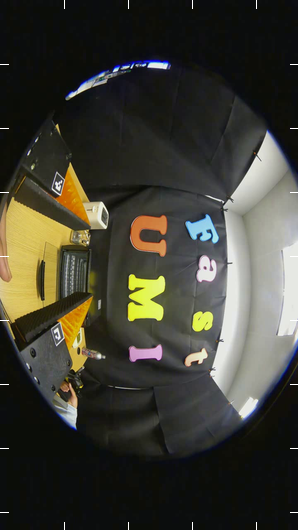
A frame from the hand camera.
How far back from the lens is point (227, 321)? It's about 42.5in away.
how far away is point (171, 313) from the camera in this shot About 36.2in from the camera.
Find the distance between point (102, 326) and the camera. 31.6in or so.
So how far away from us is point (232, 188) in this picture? Close to 33.5in.
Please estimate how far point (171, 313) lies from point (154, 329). About 7.4in apart.
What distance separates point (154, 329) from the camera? About 34.5in from the camera.
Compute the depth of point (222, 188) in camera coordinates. Somewhere near 35.0in.
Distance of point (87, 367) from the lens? Looks like 29.0in.
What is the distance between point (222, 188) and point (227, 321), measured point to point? ~53.2in
